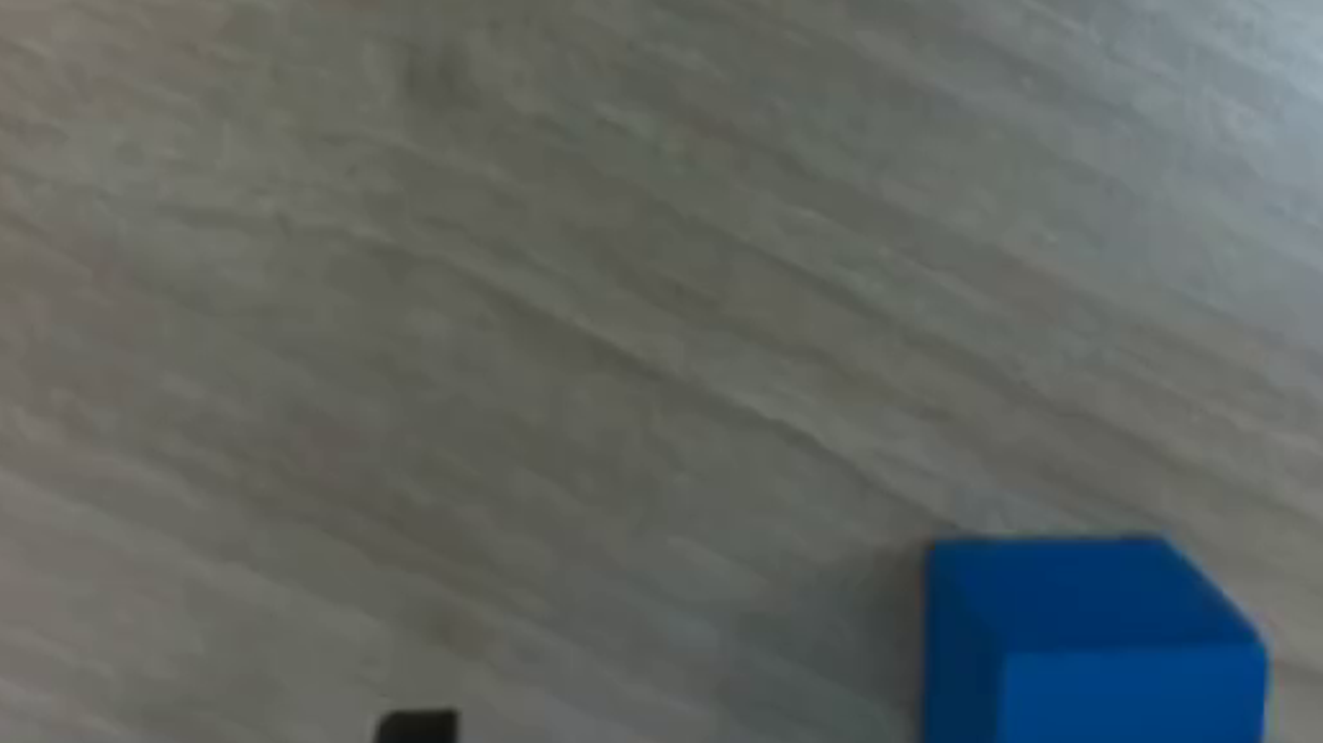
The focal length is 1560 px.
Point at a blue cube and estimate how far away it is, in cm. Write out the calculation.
Position in the image: (1095, 677)
Opposite edges: (926, 677), (1267, 677)
Span in pixels = 1267 − 926 = 341 px
Physical span ≈ 3.4 cm
Distance from the camera = focal length × physical span ÷ span in pixels = 1560 × 3.4 ÷ 341 = 15.6 cm
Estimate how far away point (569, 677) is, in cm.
16.8
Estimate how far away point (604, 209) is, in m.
0.159
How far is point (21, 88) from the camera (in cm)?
15.4
